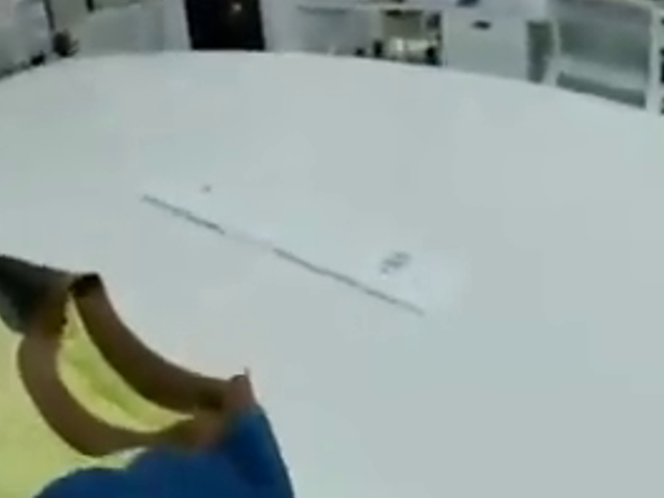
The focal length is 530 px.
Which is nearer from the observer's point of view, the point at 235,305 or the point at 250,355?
the point at 250,355

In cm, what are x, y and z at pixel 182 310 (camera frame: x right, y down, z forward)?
(-8.7, 3.6, 30.2)

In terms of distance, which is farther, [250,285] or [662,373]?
[250,285]

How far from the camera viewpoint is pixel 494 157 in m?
0.486

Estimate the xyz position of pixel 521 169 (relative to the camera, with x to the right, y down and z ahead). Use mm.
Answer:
(172, -73, 459)

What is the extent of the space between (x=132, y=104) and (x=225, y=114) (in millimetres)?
229

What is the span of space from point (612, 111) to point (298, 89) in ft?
1.458

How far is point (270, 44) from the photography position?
2.641m

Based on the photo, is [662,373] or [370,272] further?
[370,272]

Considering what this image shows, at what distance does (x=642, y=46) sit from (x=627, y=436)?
6.186 ft

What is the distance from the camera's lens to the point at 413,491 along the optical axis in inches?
7.48

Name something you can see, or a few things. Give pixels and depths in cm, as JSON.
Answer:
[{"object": "pale strip", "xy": [282, 255], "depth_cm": 34.9}]

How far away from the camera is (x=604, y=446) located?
0.199m

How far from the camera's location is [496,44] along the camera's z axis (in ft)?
6.389

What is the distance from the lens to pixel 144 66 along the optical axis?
3.796 ft

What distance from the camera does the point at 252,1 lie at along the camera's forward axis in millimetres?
2523

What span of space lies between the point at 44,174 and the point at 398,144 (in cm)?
39.4

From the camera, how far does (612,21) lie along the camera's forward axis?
5.327 feet
